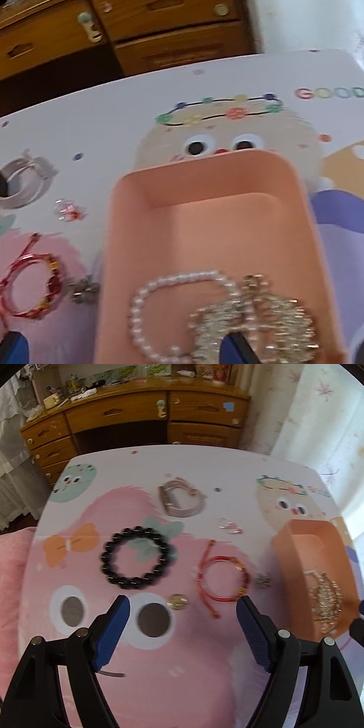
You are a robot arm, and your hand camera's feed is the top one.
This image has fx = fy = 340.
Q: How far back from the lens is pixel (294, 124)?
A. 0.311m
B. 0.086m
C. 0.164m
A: A.
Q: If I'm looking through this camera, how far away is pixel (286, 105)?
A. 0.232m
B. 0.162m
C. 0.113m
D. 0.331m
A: D.
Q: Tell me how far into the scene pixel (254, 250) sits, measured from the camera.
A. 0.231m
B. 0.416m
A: A.
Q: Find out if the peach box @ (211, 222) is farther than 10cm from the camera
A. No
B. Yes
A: B.
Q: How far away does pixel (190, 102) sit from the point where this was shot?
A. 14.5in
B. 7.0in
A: A.
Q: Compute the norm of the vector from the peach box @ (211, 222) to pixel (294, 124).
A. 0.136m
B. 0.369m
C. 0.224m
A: A.
